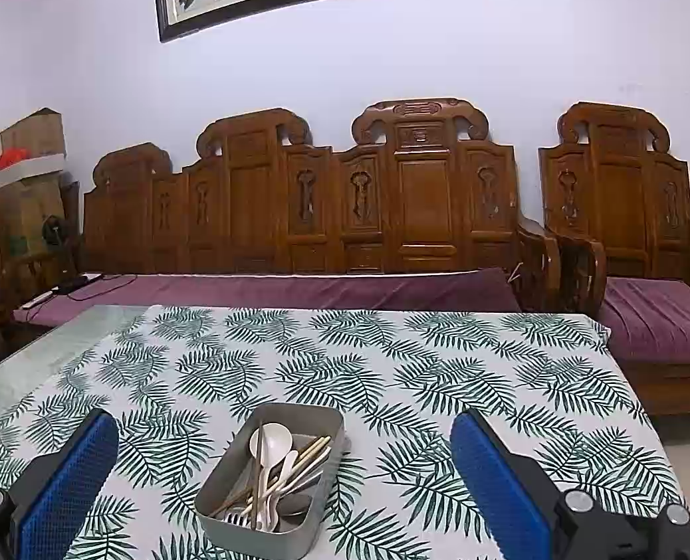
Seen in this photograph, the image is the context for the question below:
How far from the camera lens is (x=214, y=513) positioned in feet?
1.25

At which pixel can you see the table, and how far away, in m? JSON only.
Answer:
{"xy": [486, 378], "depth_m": 0.639}

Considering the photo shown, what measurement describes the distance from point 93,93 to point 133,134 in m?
0.41

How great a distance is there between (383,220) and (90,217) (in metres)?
1.58

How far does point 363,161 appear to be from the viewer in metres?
1.55

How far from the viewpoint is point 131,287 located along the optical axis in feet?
5.39

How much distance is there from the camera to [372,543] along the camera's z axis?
1.182ft

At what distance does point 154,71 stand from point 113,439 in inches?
82.29

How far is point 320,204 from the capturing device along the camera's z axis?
160.3 centimetres

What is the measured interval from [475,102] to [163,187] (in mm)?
1434

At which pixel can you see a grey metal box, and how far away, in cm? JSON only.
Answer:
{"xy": [260, 541], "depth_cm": 33.0}

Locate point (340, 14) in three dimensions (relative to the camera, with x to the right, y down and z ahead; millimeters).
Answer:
(22, -1086, 1423)

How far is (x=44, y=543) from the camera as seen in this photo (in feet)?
0.18

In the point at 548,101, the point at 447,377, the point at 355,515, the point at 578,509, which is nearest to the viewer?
the point at 578,509

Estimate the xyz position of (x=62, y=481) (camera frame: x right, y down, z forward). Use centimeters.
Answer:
(-6.3, 4.6, 6.8)

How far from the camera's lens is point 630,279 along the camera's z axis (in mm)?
1268

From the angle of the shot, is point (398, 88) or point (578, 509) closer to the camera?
point (578, 509)

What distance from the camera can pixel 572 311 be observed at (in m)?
1.03

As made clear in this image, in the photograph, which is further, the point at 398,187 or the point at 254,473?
the point at 398,187
